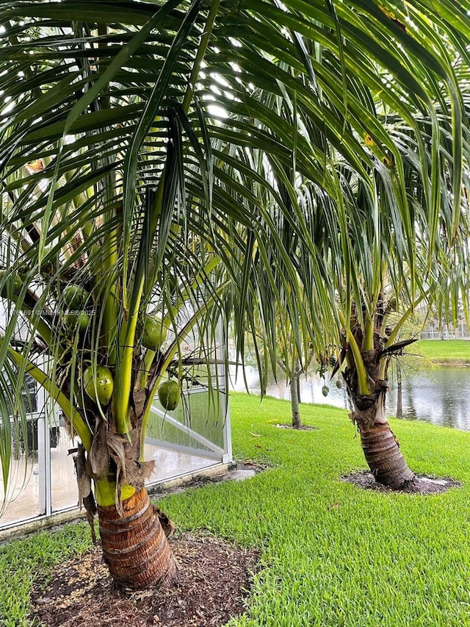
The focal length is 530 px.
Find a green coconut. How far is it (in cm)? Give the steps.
Location: (98, 384)
Edge pixels: (91, 366), (105, 404)
Size in the image = √((105 - 91)² + (404 - 366)²) = 40 px
Physical size ≈ 22.0 cm
Distance from the camera = focal length × physical size / size in the image = 530 × 22.0 / 40 = 291.5 cm
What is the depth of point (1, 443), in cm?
250.8
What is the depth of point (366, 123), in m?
1.655
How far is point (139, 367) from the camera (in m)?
3.181
